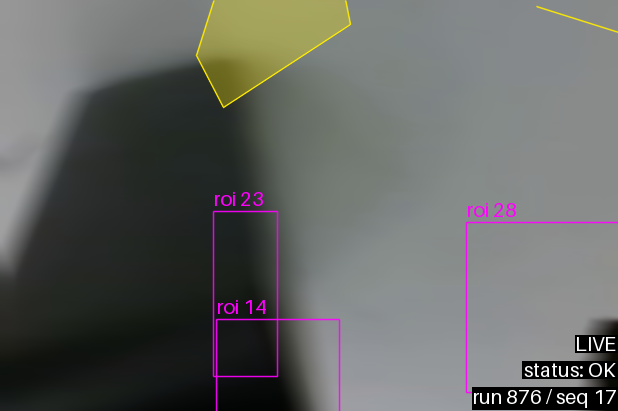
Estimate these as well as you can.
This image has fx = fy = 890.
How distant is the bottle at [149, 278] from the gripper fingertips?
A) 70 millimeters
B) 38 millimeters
B)

